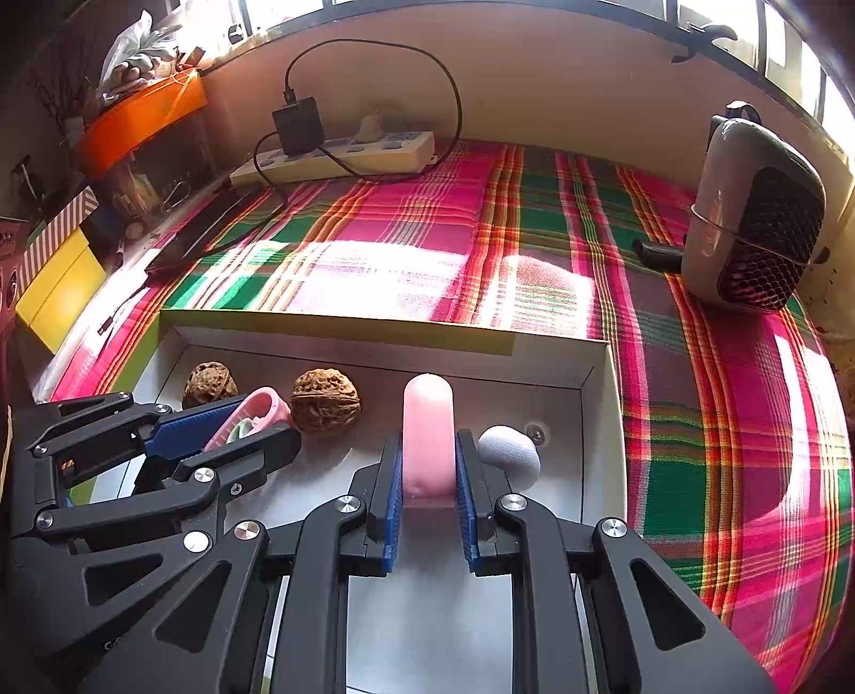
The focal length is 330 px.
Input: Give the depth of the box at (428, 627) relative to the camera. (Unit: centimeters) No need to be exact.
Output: 9
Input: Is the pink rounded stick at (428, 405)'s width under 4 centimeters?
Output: yes
